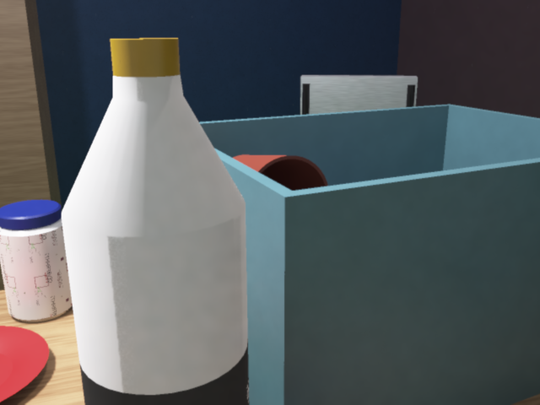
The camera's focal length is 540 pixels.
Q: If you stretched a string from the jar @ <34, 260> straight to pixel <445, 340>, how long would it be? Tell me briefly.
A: It comes to 432mm.
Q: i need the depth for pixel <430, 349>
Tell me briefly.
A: I'd say 413mm.
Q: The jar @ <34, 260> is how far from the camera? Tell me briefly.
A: 590mm.
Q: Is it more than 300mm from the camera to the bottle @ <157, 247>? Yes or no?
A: no
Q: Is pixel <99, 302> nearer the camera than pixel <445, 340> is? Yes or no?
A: yes
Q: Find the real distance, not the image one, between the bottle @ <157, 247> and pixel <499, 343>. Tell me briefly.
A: They're about 337mm apart.
